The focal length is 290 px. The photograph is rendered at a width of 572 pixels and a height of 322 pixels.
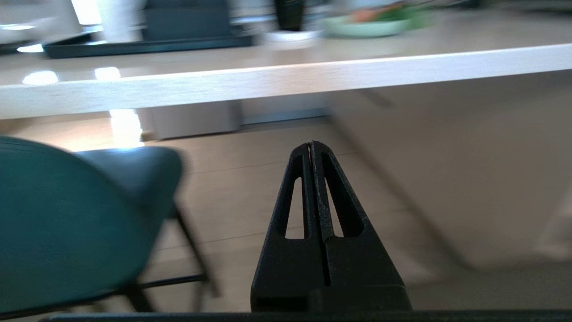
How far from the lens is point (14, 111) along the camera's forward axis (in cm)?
33.8

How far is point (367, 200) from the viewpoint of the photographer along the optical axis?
1496mm

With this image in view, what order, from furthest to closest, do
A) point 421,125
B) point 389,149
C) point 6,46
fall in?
point 389,149
point 421,125
point 6,46

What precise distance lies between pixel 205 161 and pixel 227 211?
0.572 m

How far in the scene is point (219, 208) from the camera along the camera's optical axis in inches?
59.22

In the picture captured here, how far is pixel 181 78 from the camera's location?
1.184 feet

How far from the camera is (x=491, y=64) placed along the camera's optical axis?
43.4cm

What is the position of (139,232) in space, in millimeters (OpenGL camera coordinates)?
(-237, -115, -454)

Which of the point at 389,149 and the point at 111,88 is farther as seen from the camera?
the point at 389,149

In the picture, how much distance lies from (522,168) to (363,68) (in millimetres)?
674

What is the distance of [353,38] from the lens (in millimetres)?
549

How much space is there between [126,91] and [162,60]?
0.094m

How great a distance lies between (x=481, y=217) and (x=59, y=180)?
1108 millimetres

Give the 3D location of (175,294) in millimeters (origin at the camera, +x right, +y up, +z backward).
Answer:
(-420, -500, -1063)

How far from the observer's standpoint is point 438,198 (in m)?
1.146

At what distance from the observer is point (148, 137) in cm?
223.7

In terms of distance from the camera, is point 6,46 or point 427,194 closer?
point 6,46

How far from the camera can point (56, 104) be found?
344mm

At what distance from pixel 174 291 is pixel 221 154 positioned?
3.527ft

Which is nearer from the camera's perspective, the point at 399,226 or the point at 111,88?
the point at 111,88

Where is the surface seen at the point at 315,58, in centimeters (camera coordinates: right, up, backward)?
(4.0, 14.4, -40.6)

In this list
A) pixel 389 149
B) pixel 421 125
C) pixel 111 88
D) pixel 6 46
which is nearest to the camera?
pixel 111 88

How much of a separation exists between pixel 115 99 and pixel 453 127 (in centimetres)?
104.6
